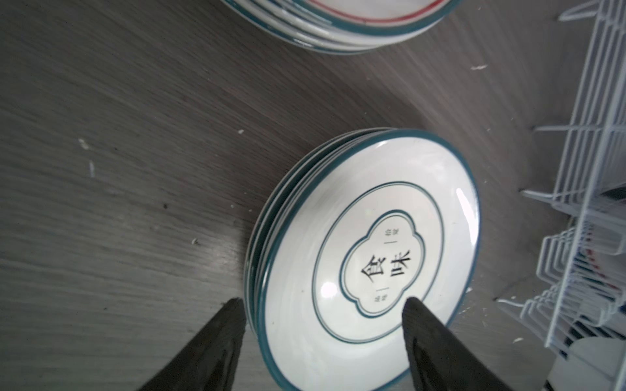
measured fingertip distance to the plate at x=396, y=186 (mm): 81
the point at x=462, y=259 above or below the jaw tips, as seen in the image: above
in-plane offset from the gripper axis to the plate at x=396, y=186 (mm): 48 right; 28 up
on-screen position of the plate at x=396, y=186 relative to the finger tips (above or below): above
